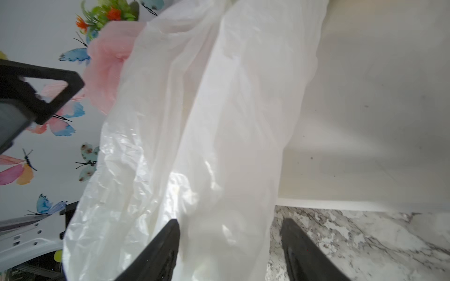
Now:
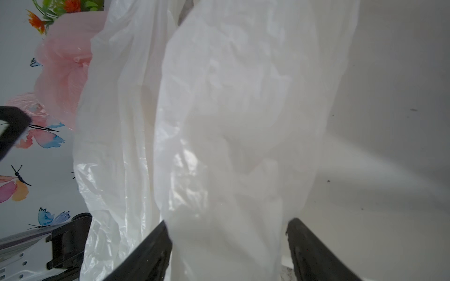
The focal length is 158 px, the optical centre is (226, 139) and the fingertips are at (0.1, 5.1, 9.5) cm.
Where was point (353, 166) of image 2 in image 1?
[324, 143]
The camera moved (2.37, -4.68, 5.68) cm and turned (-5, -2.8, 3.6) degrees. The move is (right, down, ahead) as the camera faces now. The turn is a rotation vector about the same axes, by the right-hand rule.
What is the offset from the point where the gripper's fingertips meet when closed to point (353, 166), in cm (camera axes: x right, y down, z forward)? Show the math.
Match in image 1: (324, 143)
Lens distortion: small
Corrected for the turn = (324, 143) rotated by (5, 2.8, -3.6) degrees = (335, 122)
Disparity in y = 122 − 166 = -44 px
Pixels from centre = 122 − 139 = -17 px
Depth = (focal length × move down − pixels from centre × move ahead) / disparity = (158 × (-4.68) − (-17) × 5.68) / (-44) = (-739.44 − (-96.56)) / (-44) = -642.88 / (-44) = 14.6 cm
Right of the camera ≈ 11.8 cm
Down from the camera ≈ 2.3 cm
Offset = (right, down, depth) − fingertips = (11.8, 2.3, 14.6) − (0.1, 5.1, 9.5) = (11.7, -2.8, 5.1) cm
Between the fingers? no
